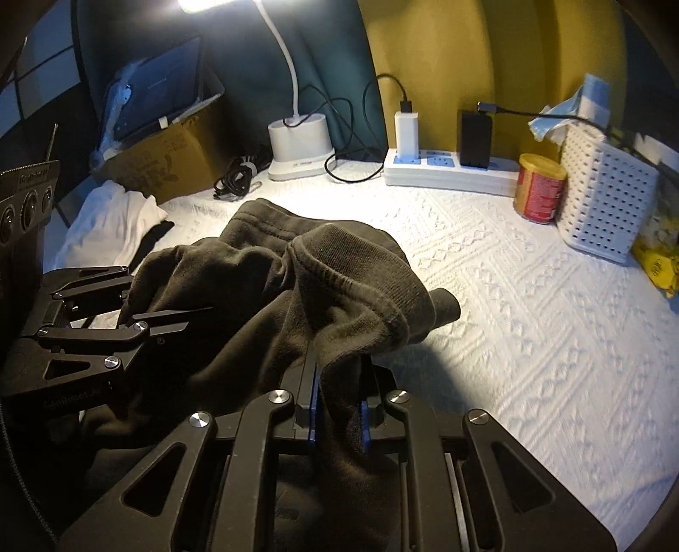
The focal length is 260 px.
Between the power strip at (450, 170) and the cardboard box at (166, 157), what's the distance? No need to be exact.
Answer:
42 cm.
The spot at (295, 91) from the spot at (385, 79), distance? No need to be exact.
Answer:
14 cm.
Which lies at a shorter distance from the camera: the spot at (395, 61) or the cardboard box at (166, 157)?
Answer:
The spot at (395, 61).
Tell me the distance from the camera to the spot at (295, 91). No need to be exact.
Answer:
31 cm.
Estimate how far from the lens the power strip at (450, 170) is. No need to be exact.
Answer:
27 cm.
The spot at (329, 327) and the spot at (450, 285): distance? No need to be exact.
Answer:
12 cm.
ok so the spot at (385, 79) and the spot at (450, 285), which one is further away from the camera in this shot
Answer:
The spot at (385, 79).
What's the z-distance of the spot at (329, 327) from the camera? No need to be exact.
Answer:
10 cm.
